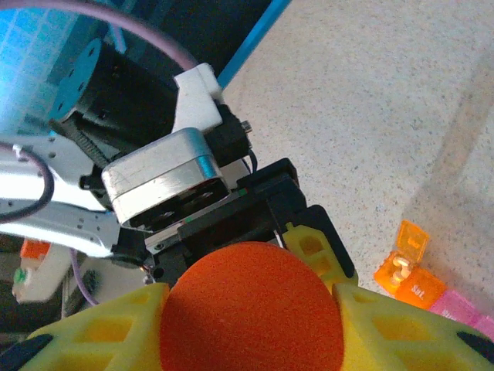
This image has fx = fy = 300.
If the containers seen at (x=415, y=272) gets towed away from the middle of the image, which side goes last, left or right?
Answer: Left
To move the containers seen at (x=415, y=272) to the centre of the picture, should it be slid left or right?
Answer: Left
